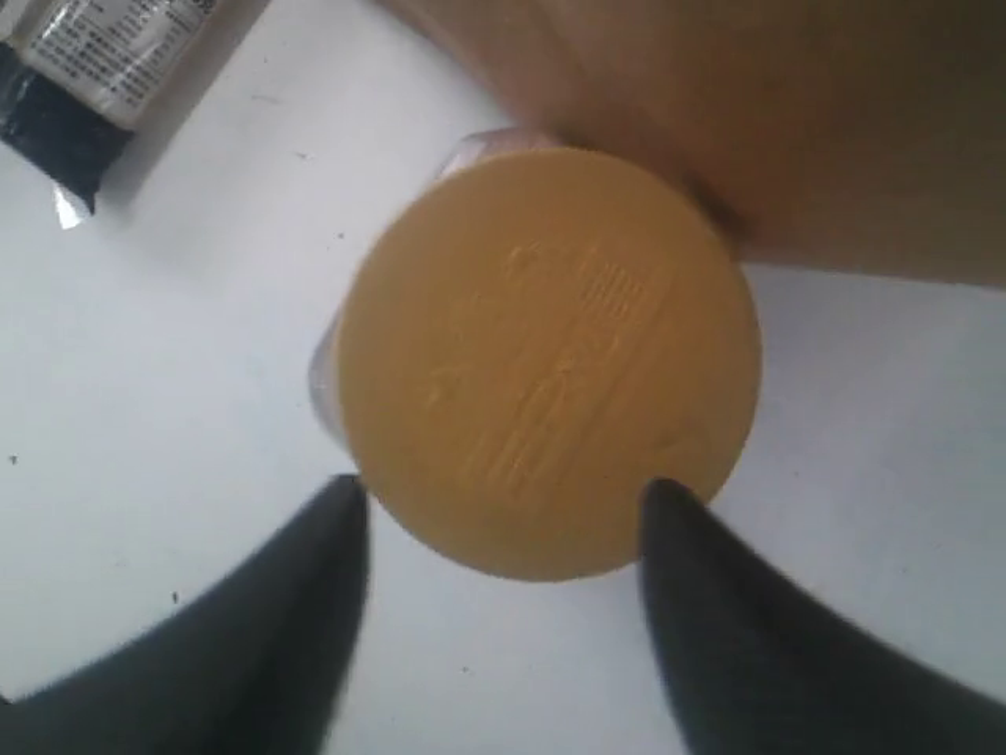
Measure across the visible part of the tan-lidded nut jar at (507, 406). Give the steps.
Real size ≈ 8.4 cm
Edge pixels: (399, 524), (693, 207)
Size in pixels = √((693 - 399)² + (524 - 207)²) = 432 px
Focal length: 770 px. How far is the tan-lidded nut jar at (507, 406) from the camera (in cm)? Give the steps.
Depth = focal length · real size / size in pixels = 770 · 8.4 / 432 = 15.0 cm
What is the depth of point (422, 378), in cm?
14.9
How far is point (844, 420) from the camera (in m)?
0.324
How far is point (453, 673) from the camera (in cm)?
32.1
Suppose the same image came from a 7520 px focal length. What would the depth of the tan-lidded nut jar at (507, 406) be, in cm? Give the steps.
Depth = focal length · real size / size in pixels = 7520 · 8.4 / 432 = 146.2 cm
